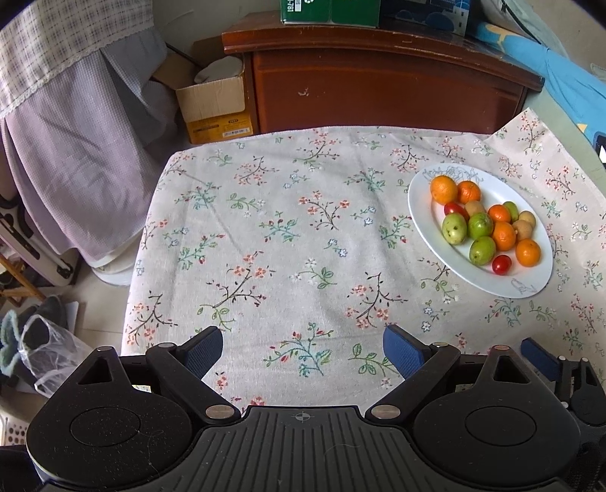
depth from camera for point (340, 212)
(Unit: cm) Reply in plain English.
It's 29.5 centimetres away.

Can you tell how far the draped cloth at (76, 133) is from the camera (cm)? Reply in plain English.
About 31.9 centimetres from the camera.

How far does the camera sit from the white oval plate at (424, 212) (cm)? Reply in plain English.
I'd say 28.1 centimetres.

